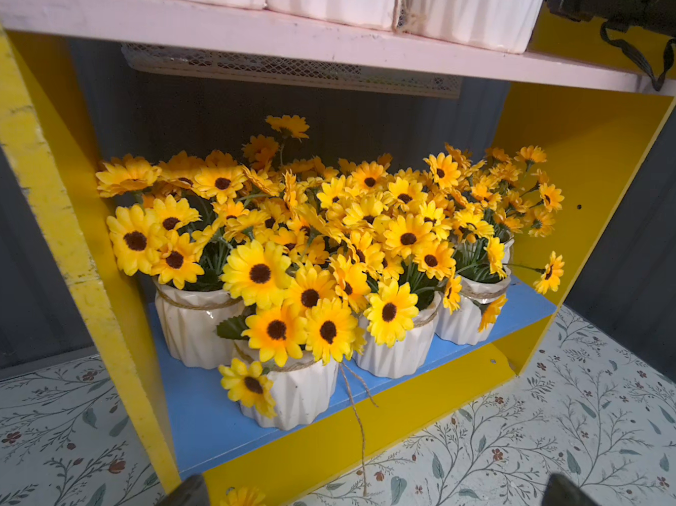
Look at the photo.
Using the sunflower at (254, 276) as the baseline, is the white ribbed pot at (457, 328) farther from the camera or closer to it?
Farther.
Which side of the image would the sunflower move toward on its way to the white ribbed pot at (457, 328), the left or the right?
Right.
